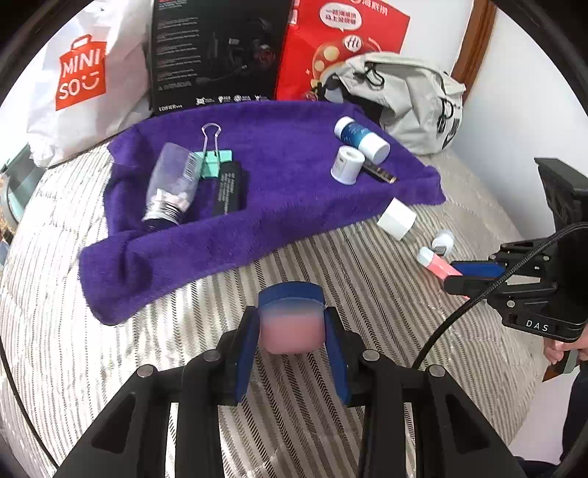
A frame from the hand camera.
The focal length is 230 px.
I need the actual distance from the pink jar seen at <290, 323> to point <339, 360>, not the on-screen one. I'd say 34 millimetres.
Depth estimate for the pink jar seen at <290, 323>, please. Estimated at 106 millimetres.
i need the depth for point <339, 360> It's roughly 79 millimetres from the lens.
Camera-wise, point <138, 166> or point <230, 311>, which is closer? It looks like point <230, 311> is nearer.
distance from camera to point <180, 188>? It's about 154 millimetres away.
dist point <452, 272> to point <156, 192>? I'd say 253 millimetres.
